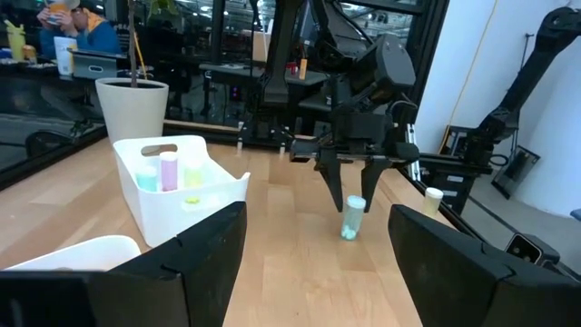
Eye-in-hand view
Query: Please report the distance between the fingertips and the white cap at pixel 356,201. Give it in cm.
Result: 31.3 centimeters
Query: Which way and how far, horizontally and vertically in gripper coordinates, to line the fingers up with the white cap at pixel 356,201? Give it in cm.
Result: right 7.7 centimeters, down 13.0 centimeters
